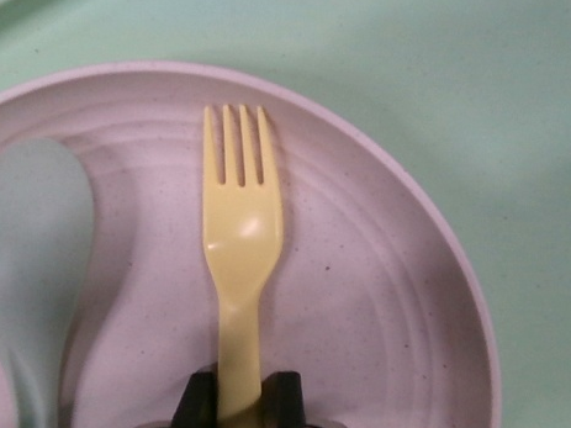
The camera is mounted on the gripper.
Tell me how far into the scene the pale-yellow fork seen at 242,222 sits, measured from the camera. 144 mm
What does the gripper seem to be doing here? It seems to be picking up a yellow fork from a pink plate or placing it there.
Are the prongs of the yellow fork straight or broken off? Straight and intact
So which is further, pixel 102,332 or pixel 37,232? Pixel 102,332
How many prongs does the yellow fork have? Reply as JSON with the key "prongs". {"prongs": 4}
What depth does the camera see the pale grey-green spoon seen at 27,234 at? 130 mm
